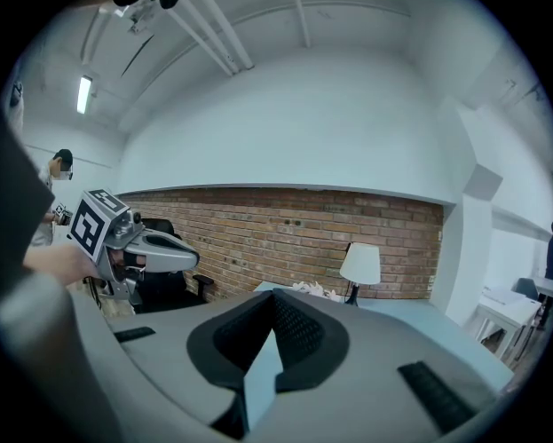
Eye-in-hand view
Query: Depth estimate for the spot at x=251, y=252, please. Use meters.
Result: The spot at x=251, y=252 sits about 0.932m away.
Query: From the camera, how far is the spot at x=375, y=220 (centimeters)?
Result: I'd say 70.7cm.
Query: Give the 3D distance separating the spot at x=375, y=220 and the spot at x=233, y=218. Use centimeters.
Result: I get 96.5cm.
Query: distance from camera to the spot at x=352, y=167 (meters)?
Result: The depth is 0.636m.
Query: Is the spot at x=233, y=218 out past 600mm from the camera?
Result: yep
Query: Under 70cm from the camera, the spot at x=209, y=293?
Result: nope
